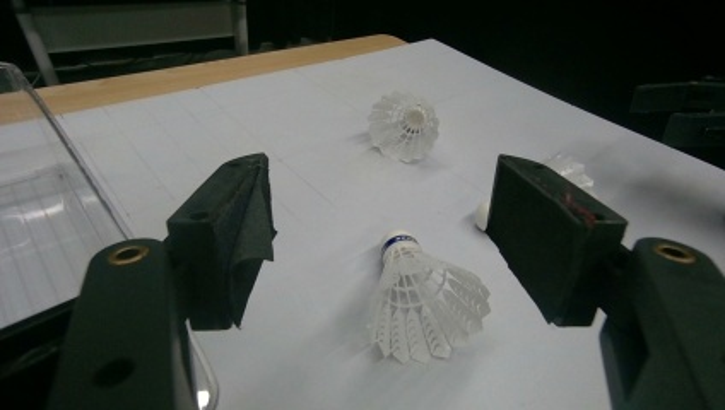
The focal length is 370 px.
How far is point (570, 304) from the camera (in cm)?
8.0
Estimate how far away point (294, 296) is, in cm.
21.8
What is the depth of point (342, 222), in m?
0.271
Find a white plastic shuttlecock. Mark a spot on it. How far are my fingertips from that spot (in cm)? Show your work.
Where the fingertips would meet: at (379, 189), depth ≈ 10.8 cm
White plastic shuttlecock: at (404, 122), depth ≈ 33.4 cm
Ahead = object depth - fingertip depth = 33.4 - 10.8 = 22.6 cm
Right of the fingertips ≈ 3.2 cm
Down from the fingertips ≈ -7.0 cm
Total distance = sqrt(ahead^2 + right^2 + down^2) = sqrt(22.6^2 + 3.2^2 + (-7.0)^2) = 23.9 cm
